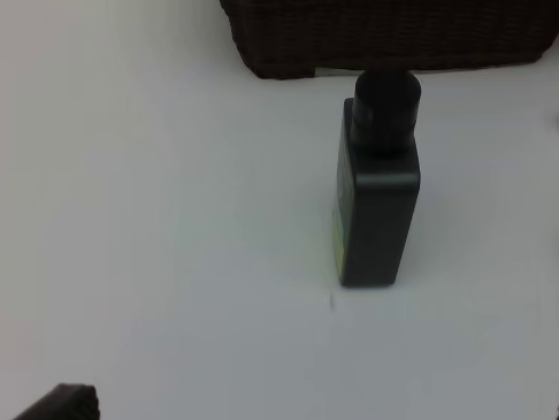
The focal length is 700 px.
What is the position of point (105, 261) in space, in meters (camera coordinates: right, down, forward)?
(-0.105, 0.031, 0.426)

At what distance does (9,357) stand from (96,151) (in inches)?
5.98

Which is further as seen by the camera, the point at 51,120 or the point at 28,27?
the point at 28,27

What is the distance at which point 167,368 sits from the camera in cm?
38.4

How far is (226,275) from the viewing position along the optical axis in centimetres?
42.1

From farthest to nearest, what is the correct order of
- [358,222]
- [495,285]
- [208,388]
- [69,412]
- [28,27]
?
[28,27] → [495,285] → [208,388] → [358,222] → [69,412]

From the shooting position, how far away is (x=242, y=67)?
530 mm

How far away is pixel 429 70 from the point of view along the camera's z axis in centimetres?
52.7

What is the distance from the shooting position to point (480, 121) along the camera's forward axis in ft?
1.641

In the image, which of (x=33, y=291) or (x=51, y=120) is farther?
(x=51, y=120)

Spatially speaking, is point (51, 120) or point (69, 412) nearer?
point (69, 412)

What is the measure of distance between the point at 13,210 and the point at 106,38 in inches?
6.61

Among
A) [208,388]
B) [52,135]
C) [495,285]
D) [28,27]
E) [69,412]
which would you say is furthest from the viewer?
[28,27]

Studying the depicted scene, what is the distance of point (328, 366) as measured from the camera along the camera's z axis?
38.5 cm

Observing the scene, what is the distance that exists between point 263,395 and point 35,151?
23.2 cm

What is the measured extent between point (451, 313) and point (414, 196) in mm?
111

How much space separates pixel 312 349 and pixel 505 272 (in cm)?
13.1

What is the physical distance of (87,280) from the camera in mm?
418

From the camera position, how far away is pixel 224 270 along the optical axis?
16.63 inches

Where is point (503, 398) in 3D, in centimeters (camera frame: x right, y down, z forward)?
(12.2, 10.3, 37.3)

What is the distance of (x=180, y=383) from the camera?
379 millimetres

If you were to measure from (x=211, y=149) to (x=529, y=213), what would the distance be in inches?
8.54

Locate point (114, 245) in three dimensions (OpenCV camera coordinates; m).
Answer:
(-0.101, 0.022, 0.433)
